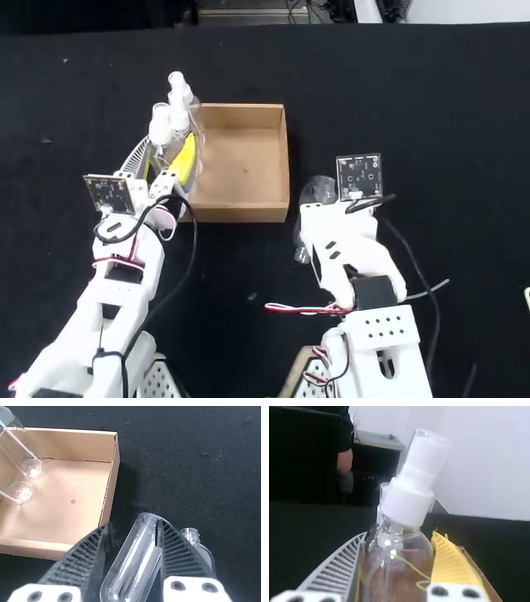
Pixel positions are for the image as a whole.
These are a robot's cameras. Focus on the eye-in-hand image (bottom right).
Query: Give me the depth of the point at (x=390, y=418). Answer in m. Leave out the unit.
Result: 1.799
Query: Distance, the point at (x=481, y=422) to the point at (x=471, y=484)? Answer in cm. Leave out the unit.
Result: 32.4
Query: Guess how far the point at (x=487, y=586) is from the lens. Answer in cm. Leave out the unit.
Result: 22.3
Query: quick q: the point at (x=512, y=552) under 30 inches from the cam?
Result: yes
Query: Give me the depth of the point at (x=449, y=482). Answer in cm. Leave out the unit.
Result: 121.3
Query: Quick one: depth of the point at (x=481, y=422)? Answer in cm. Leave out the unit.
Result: 97.0
